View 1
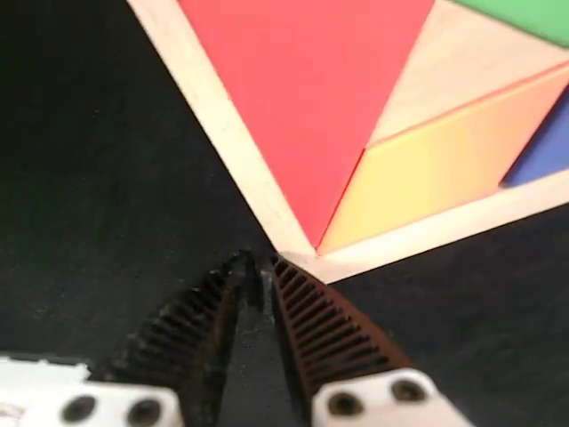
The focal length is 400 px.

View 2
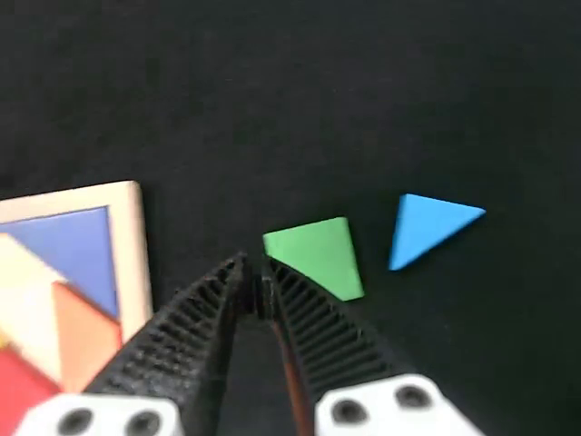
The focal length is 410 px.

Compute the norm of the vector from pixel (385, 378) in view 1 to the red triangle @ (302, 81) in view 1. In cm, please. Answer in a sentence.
The actual distance between pixel (385, 378) in view 1 and the red triangle @ (302, 81) in view 1 is close to 7 cm.
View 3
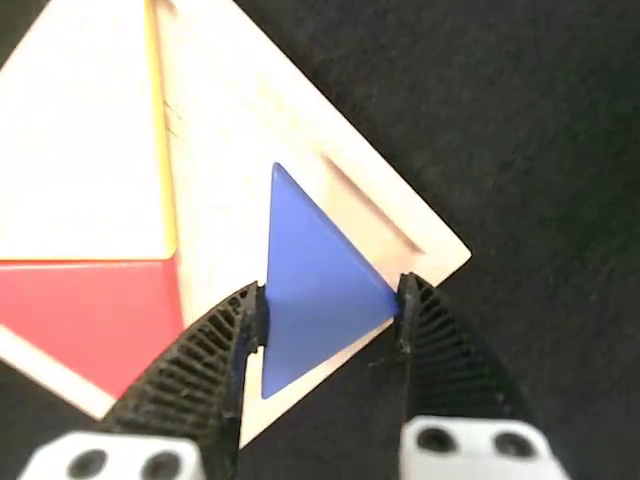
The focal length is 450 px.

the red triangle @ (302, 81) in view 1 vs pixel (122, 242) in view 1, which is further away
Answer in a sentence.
Given the red triangle @ (302, 81) in view 1 and pixel (122, 242) in view 1, the farther one from the lens is pixel (122, 242) in view 1.
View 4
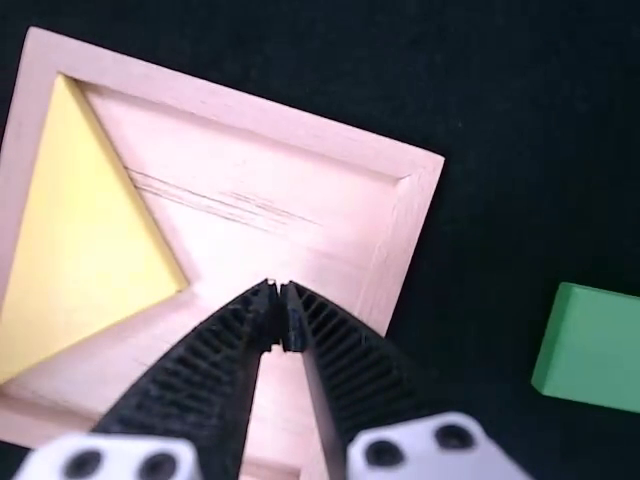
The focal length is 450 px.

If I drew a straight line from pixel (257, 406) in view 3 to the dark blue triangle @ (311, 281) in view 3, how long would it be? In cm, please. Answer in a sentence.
The Euclidean distance from pixel (257, 406) in view 3 to the dark blue triangle @ (311, 281) in view 3 measures 6 cm.
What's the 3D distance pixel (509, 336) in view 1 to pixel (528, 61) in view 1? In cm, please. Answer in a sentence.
Pixel (509, 336) in view 1 and pixel (528, 61) in view 1 sit about 10 cm from each other.
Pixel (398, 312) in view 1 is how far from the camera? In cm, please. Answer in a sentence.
From the lens, pixel (398, 312) in view 1 is about 14 cm away.
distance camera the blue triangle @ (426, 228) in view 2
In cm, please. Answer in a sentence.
The estimated depth of the blue triangle @ (426, 228) in view 2 from the camera is 18 cm.
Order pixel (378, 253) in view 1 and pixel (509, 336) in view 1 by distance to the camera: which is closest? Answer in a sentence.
For pixel (378, 253) in view 1 versus pixel (509, 336) in view 1, closer to the camera is pixel (378, 253) in view 1.
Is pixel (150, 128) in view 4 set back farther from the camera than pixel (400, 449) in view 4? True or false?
true
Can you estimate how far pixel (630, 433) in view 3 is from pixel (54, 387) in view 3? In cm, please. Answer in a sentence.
The Euclidean distance from pixel (54, 387) in view 3 to pixel (630, 433) in view 3 measures 22 cm.
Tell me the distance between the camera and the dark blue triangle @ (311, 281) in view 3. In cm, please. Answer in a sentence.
The dark blue triangle @ (311, 281) in view 3 sits 12 cm from the camera.
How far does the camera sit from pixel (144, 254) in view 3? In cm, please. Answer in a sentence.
The depth of pixel (144, 254) in view 3 is 13 cm.
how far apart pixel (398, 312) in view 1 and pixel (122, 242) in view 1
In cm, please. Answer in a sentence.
In the real scene, pixel (398, 312) in view 1 and pixel (122, 242) in view 1 are separated by 9 cm, point to point.
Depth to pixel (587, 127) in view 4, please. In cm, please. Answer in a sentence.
The range from the camera to pixel (587, 127) in view 4 is 14 cm.
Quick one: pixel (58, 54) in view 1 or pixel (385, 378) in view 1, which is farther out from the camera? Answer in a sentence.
Of the two, pixel (385, 378) in view 1 and pixel (58, 54) in view 1, the farther is pixel (58, 54) in view 1.
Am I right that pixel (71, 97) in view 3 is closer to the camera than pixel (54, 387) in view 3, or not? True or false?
true
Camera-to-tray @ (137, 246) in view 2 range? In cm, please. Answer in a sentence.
From the lens, the tray @ (137, 246) in view 2 is about 18 cm away.
